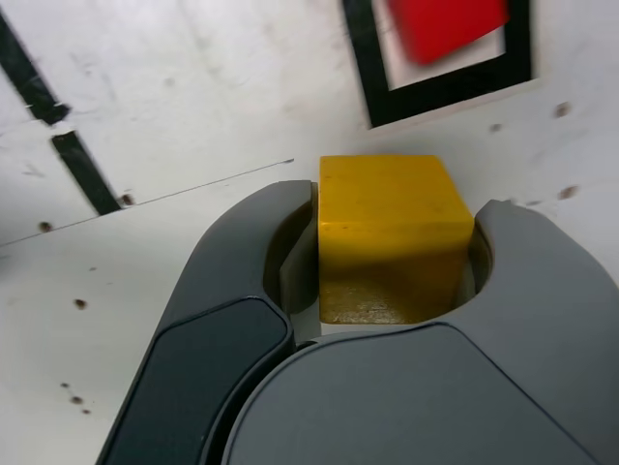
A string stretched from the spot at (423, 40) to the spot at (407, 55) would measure 2.1 cm.
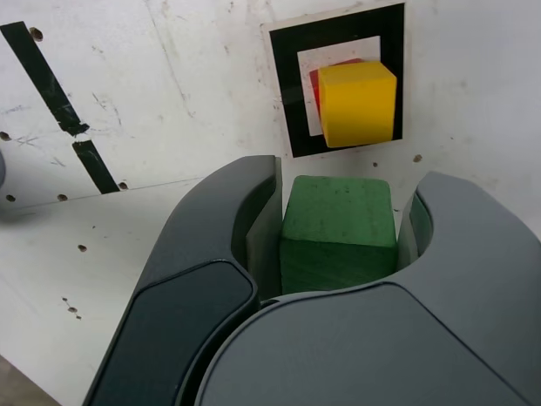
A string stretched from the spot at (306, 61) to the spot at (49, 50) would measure 19.4 cm.
